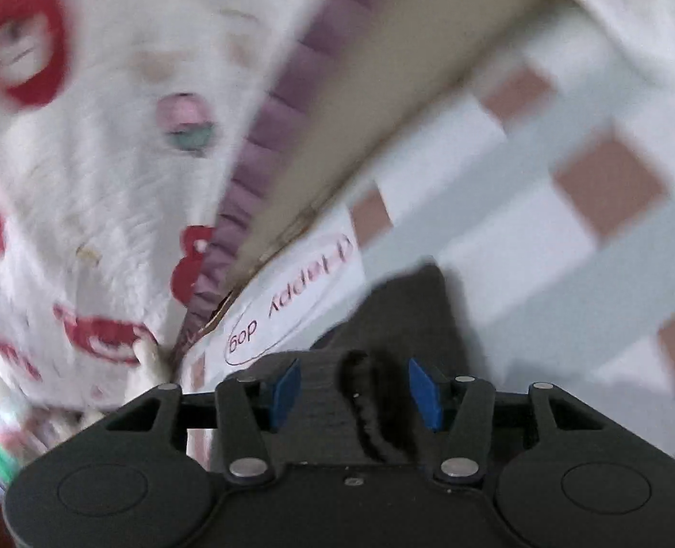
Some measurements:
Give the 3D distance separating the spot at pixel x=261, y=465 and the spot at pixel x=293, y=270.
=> They're about 35.2 cm apart.
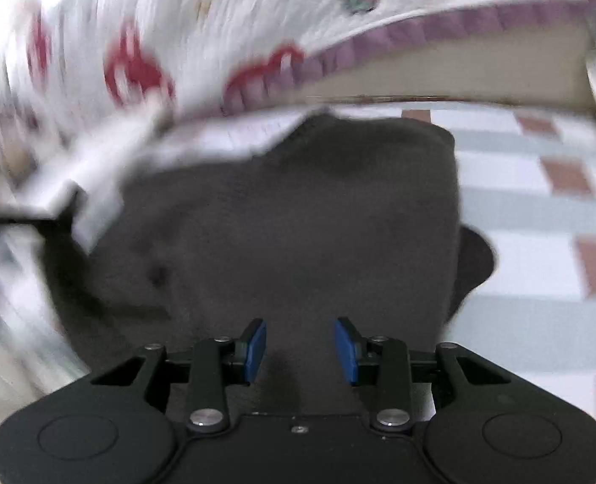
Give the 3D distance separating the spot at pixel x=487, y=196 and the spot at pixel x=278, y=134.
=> They're about 34.7 cm apart.
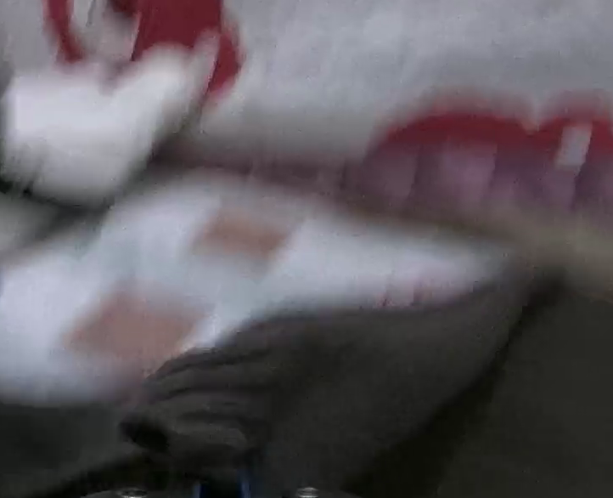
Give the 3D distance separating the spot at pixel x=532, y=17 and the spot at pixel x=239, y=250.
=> They're about 26.6 cm apart.
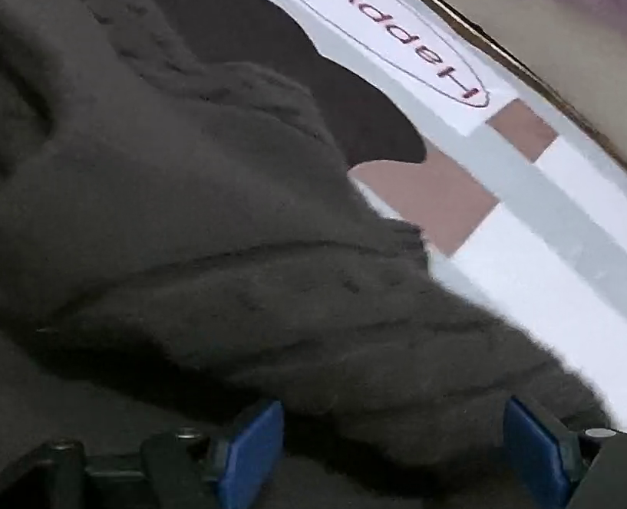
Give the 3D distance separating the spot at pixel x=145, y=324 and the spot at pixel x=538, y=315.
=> They're about 21.7 cm apart.
